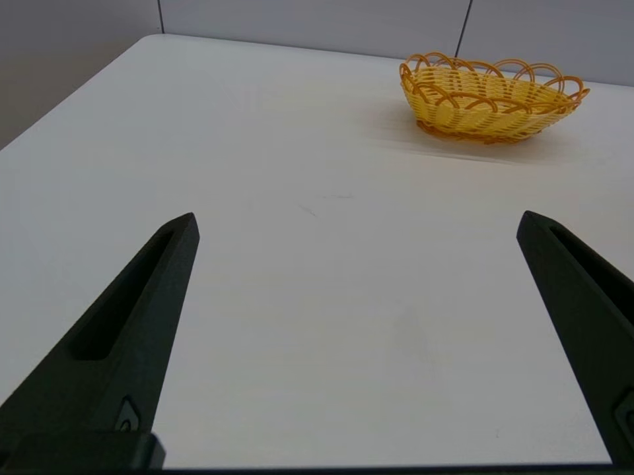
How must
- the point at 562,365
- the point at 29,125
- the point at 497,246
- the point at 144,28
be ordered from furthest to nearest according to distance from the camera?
the point at 29,125 > the point at 144,28 > the point at 497,246 > the point at 562,365

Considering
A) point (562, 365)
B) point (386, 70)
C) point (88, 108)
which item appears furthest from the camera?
point (386, 70)

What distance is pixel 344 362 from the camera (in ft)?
0.724

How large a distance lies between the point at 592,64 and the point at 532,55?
0.084 metres

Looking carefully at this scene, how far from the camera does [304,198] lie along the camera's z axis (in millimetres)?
326

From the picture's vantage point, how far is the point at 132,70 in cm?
49.2

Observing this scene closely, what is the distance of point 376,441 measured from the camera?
0.625ft

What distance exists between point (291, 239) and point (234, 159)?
112 millimetres

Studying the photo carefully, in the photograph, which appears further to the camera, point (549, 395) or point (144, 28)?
point (144, 28)

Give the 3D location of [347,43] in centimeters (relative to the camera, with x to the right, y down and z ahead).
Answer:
(4.1, -26.3, 57.7)

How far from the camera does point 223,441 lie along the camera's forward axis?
7.39 inches

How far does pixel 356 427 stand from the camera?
0.195m

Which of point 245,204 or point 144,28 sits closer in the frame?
point 245,204

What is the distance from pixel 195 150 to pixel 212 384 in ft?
0.737

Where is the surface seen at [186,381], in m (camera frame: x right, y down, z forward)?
(-0.063, 0.070, 0.208)

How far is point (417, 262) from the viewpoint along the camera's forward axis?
0.922ft

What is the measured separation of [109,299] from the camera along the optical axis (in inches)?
3.39

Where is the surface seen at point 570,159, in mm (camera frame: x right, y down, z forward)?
(245, -76, 402)

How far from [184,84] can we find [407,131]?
0.811 ft

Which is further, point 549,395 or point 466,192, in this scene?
point 466,192

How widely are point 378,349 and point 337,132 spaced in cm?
24.6

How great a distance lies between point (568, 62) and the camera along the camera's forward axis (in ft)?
1.854

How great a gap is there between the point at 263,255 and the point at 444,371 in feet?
0.428
